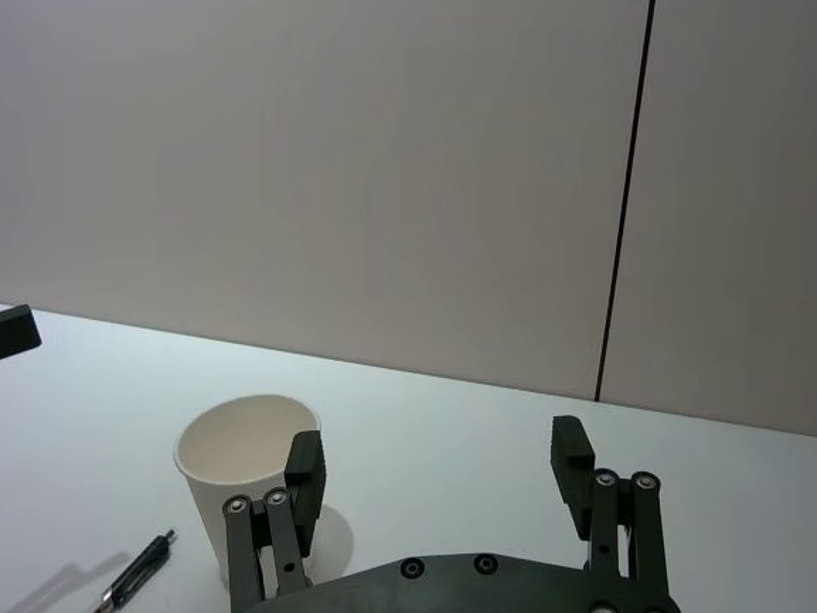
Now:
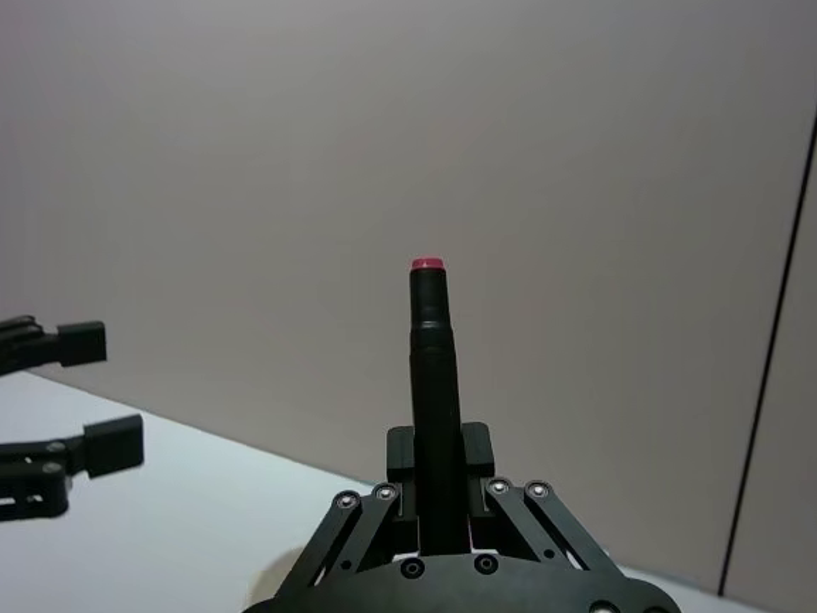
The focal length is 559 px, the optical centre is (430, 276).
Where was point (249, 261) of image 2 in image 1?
[175, 184]
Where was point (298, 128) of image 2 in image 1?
[198, 46]
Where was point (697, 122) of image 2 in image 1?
[572, 12]
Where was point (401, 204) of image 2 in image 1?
[310, 115]
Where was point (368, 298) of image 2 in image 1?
[293, 208]
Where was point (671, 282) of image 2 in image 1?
[562, 167]
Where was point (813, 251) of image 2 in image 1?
[681, 127]
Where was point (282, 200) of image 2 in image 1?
[196, 121]
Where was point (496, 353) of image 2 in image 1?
[415, 248]
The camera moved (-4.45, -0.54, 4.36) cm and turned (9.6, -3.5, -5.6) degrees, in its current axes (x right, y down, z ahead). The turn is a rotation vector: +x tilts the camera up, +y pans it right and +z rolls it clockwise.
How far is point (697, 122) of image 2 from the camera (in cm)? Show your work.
Match in image 1: (572, 12)
Lens distortion: small
Without the rotation = (572, 12) rotated by (-9.6, 3.5, 5.6) degrees = (619, 131)
Parallax in x = 619 − 697 = -78 px
Pixels from centre = 619 − 430 = 189 px
Depth = (focal length × move right − pixels from centre × move ahead) ÷ parallax = (559 × (-4.45) − 189 × 4.36) ÷ (-78) = (-2487.55 − 824.04) ÷ (-78) = -3311.59 ÷ (-78) = 42.5 cm
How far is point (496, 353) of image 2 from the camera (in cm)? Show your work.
Match in image 1: (415, 248)
Lens distortion: small
Without the rotation = (415, 248) rotated by (-9.6, 3.5, 5.6) degrees = (447, 342)
Parallax in x = 447 − 496 = -49 px
Pixels from centre = 447 − 430 = 17 px
Depth = (focal length × move right − pixels from centre × move ahead) ÷ parallax = (559 × (-4.45) − 17 × 4.36) ÷ (-49) = (-2487.55 − 74.12) ÷ (-49) = -2561.67 ÷ (-49) = 52.3 cm
